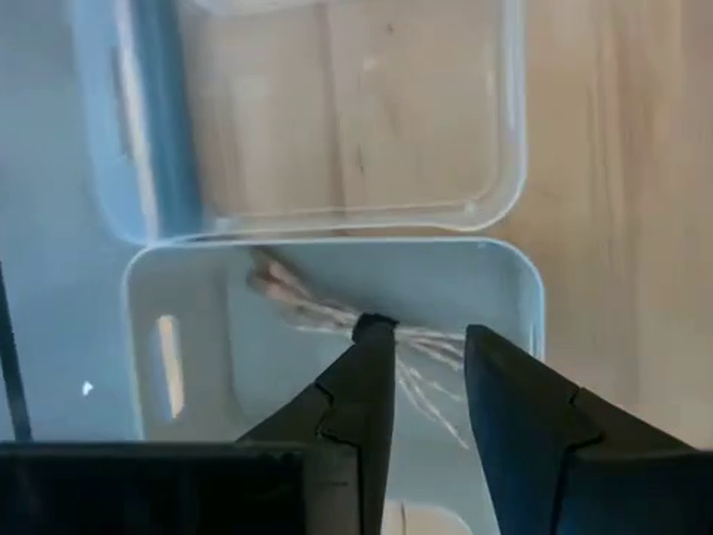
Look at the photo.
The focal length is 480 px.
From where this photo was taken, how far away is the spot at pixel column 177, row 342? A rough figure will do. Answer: 271mm
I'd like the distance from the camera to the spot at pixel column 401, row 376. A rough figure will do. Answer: 287mm
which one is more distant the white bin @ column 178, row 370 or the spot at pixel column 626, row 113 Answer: the white bin @ column 178, row 370
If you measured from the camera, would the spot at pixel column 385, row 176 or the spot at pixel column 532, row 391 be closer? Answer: the spot at pixel column 532, row 391
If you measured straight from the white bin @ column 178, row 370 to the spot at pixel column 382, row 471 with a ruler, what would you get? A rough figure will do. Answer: 214mm
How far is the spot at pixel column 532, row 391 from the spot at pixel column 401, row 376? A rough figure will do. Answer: 221mm
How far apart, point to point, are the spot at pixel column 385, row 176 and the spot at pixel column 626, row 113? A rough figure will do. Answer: 130mm
